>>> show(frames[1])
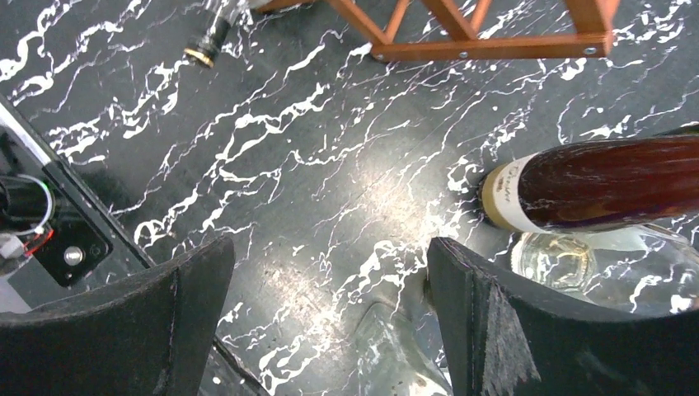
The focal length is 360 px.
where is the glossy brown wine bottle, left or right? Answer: right
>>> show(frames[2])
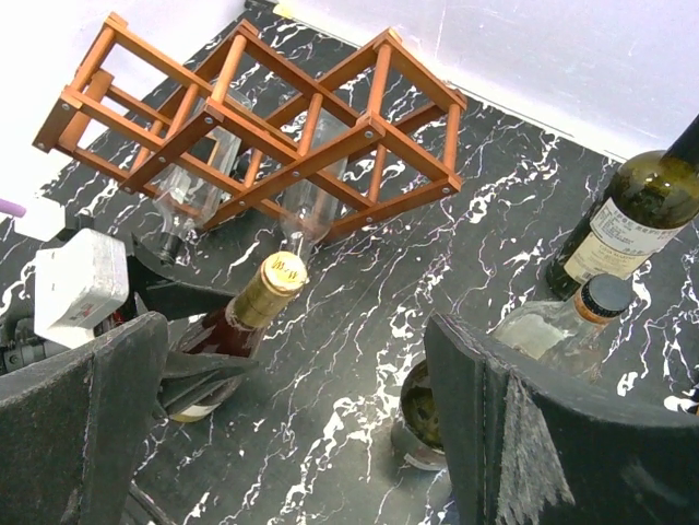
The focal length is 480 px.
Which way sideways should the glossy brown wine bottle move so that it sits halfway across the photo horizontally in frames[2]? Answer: left
